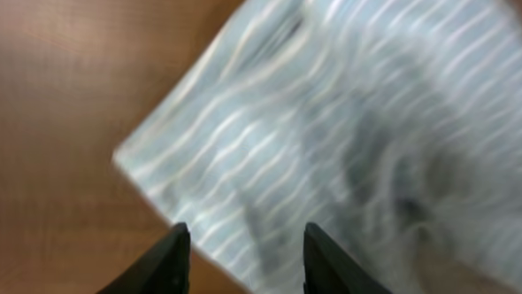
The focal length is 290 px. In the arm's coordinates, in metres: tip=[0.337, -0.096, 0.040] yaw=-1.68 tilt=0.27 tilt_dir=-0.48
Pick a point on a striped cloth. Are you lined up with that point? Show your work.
Striped cloth: pixel (341, 121)
Spot straight below the gripper: (237, 181)
Gap right in the image ≈ 0.052 m
Gap up in the image ≈ 0.030 m
Image right, in the arm's axes = (cos(yaw), sin(yaw)) = (cos(-1.68), sin(-1.68)) = (-0.109, -0.994)
Image up, in the arm's axes = (-sin(yaw), cos(yaw)) = (0.994, -0.109)
Move = gap right · image right + gap up · image up = 0.052 · (-0.109, -0.994) + 0.030 · (0.994, -0.109) = (0.024, -0.055) m
New position = tip + move = (0.337, -0.096) + (0.024, -0.055) = (0.361, -0.151) m
Distance to move = √(0.024² + (-0.055)²) = 0.060 m
Lined up (within 0.02 m)? 0.060 ≥ 0.02, so no
